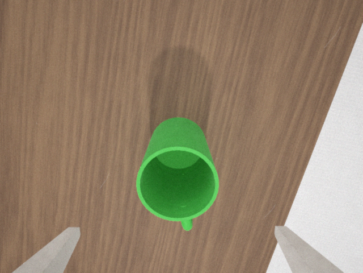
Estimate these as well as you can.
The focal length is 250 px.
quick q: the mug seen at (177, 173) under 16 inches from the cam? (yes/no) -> yes
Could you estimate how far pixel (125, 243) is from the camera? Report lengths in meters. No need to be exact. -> The camera is 0.36 meters from pixel (125, 243).
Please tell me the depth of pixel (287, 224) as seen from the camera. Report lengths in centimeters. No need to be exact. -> 113 centimeters.
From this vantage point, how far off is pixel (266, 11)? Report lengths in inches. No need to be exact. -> Around 11 inches.
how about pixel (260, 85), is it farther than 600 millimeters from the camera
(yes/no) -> no
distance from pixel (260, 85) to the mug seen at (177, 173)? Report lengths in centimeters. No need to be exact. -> About 15 centimeters, straight-line.
